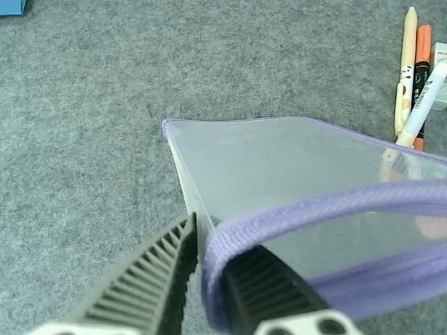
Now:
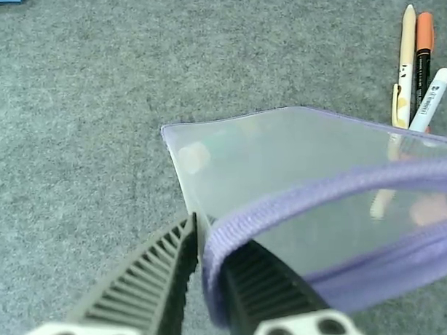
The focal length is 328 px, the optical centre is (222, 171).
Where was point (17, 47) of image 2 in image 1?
[19, 58]
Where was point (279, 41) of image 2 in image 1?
[276, 46]
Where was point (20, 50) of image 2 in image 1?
[21, 61]
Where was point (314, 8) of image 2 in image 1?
[309, 12]
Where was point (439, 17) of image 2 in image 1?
[434, 18]
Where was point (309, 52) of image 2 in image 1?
[306, 56]
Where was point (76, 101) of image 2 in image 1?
[77, 110]
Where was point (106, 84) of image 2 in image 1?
[107, 92]
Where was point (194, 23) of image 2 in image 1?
[192, 30]
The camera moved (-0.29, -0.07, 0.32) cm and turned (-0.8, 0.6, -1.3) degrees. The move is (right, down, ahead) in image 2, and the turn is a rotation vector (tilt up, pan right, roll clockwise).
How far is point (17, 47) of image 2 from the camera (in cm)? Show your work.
In image 1: (19, 58)
Lens distortion: small
Without the rotation = (19, 58) rotated by (0.8, -0.6, 1.3) degrees = (16, 47)
Shift in x = 16 - 17 = -1 px, too small to triangulate
Depth by eye: about 33.6 cm
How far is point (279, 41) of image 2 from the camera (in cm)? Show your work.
In image 1: (276, 46)
Lens distortion: small
Without the rotation = (276, 46) rotated by (0.8, -0.6, 1.3) degrees = (276, 42)
Shift in x = 276 - 279 = -3 px, too small to triangulate
Depth by eye: about 32.2 cm
